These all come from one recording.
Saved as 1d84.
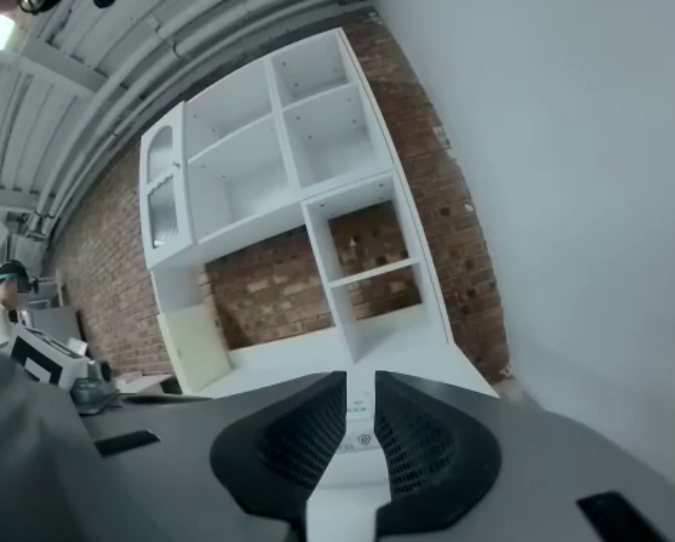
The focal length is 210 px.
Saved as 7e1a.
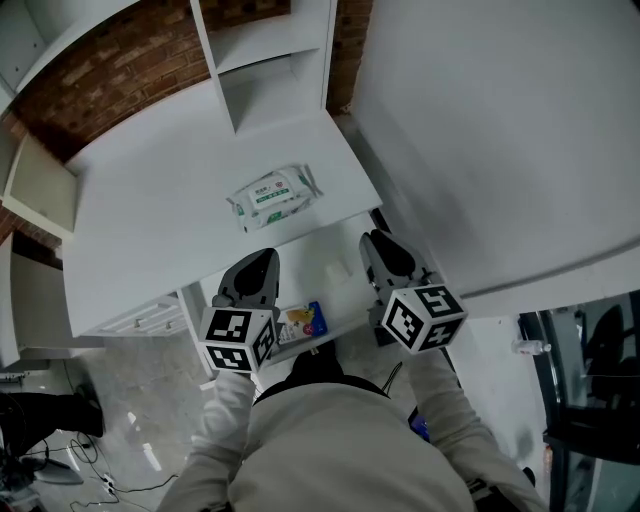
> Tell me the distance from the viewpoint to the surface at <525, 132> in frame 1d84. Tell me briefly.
I'd estimate 13 inches.
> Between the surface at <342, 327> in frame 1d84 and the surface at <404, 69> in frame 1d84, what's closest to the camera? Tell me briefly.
The surface at <342, 327> in frame 1d84 is in front.
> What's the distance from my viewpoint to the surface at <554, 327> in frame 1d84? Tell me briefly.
The surface at <554, 327> in frame 1d84 sits about 17 inches away.
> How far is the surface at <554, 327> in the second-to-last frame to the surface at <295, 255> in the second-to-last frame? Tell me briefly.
Straight line: 38 inches.
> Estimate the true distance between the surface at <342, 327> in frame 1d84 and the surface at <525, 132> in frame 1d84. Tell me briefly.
That's roughly 28 inches.
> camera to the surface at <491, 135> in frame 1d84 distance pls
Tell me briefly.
19 inches, roughly.
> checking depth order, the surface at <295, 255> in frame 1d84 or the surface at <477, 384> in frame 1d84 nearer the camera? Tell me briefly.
the surface at <477, 384> in frame 1d84
